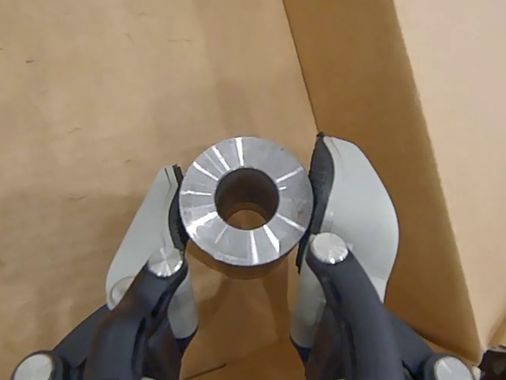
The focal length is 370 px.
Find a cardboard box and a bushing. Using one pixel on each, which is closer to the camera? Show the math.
Cardboard box: at (14, 9), depth ~ 15.1 cm
Bushing: at (196, 207), depth ~ 10.7 cm
Comparison: 10.7 < 15.1
Closer: bushing
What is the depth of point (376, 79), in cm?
13.5
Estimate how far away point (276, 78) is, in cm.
17.6
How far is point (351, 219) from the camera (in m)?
0.097
